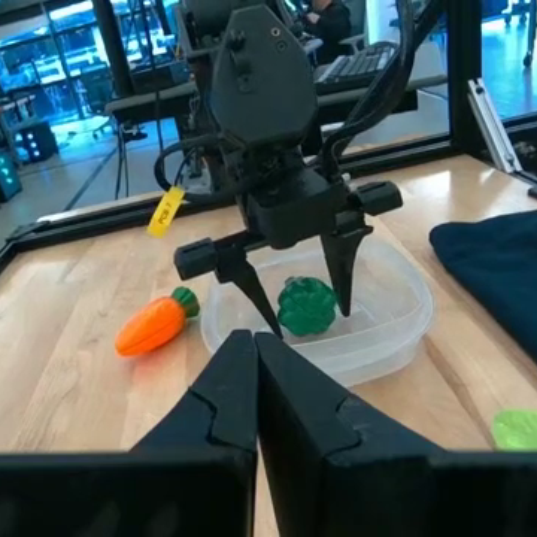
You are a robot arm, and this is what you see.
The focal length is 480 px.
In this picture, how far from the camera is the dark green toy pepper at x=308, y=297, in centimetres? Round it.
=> I'd say 40 centimetres.
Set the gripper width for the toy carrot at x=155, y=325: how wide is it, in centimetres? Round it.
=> About 4 centimetres.
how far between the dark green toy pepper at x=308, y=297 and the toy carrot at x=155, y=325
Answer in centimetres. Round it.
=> Roughly 14 centimetres in a straight line.
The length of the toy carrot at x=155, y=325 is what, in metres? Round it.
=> Probably 0.09 metres.
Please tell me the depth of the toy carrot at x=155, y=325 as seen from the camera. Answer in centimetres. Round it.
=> Roughly 44 centimetres.
